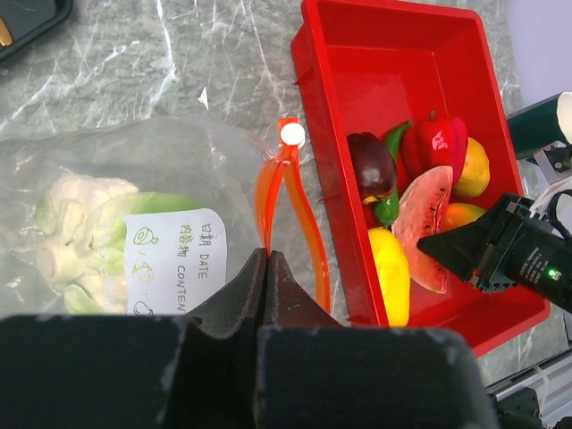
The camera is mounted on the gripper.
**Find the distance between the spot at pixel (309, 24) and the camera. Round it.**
Estimated at 14 inches.

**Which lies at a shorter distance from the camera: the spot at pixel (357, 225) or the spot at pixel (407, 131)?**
The closer one is the spot at pixel (357, 225).

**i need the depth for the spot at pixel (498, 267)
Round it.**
The depth is 13 inches.

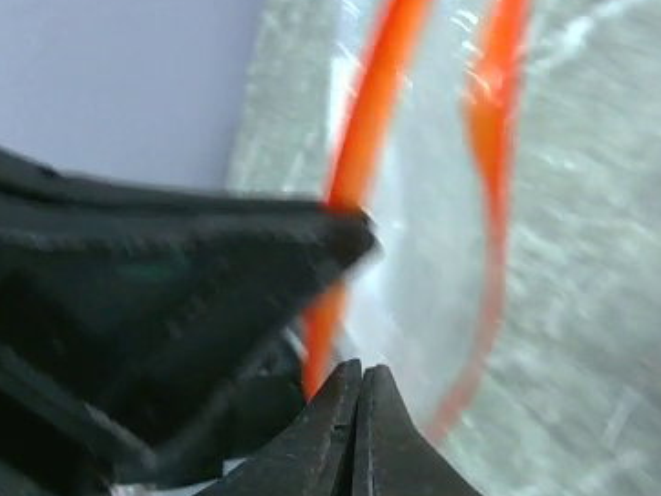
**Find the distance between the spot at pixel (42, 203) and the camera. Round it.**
Estimated at 7 inches.

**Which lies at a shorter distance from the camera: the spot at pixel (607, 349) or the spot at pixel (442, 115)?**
The closer one is the spot at pixel (607, 349).

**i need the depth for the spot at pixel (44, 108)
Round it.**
The depth is 26 inches.

